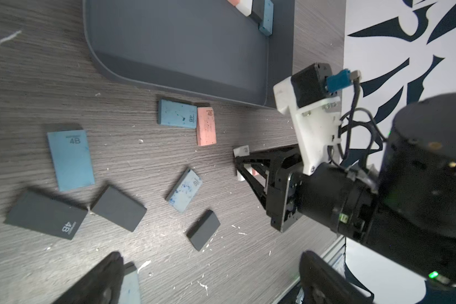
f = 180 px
- the dark eraser at (39, 213) left-right offset: Left: 12.7 centimetres
- the dark grey storage box at (189, 47) side relative to gripper (left/right): Left
- the black eraser at (207, 225) distance (gripper tips): 15.0 centimetres
